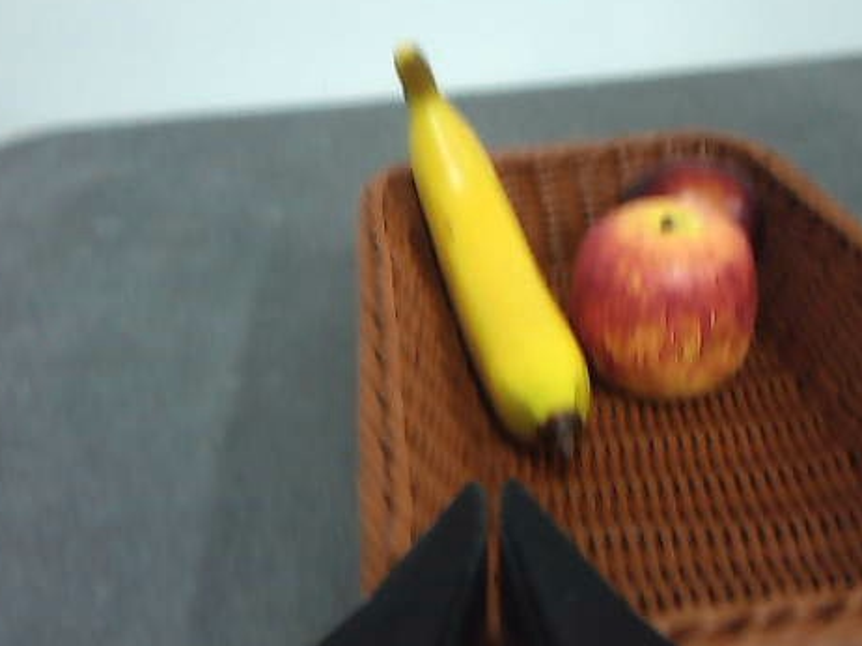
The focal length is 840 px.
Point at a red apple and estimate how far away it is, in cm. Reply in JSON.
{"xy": [663, 284], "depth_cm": 29.4}
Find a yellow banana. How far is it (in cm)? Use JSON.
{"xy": [527, 353], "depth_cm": 28.8}
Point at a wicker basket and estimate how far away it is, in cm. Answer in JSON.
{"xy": [859, 508], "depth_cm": 27.8}
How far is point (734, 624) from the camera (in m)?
0.181
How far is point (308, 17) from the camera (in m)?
0.659
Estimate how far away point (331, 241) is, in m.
0.479
